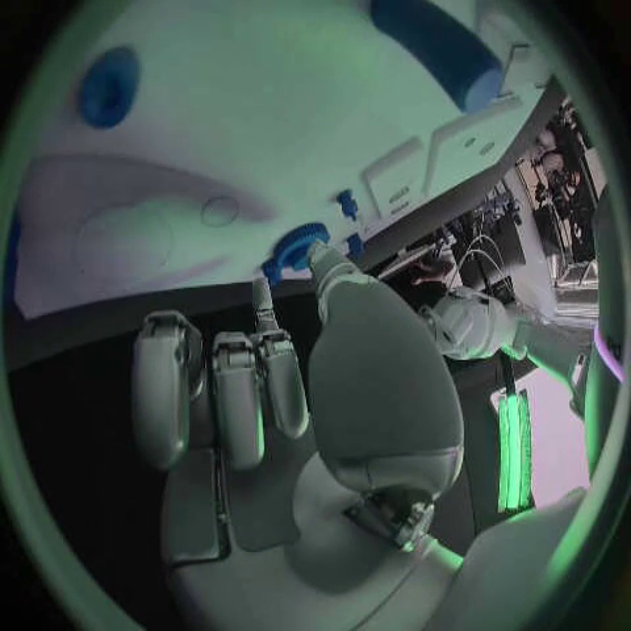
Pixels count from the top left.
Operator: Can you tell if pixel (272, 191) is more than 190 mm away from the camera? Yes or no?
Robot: no
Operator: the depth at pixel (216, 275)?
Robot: 15.8 cm from the camera.
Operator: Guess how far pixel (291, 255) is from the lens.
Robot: 17.4 cm from the camera.
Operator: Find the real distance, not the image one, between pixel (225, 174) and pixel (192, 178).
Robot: Somewhere around 1.6 cm.
